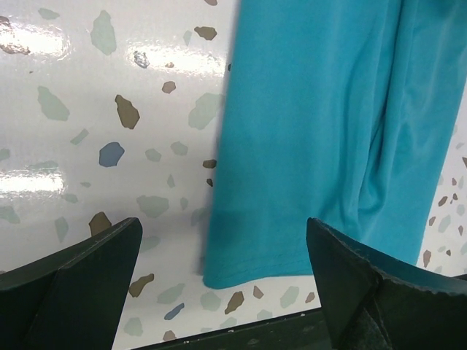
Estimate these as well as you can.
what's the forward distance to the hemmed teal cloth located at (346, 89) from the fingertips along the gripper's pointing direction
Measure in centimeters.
11 cm.
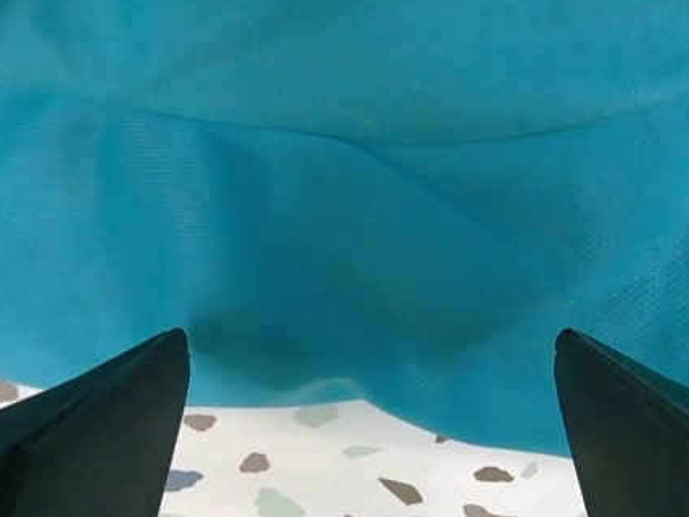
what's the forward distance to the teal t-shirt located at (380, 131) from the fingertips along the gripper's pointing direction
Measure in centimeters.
4 cm.
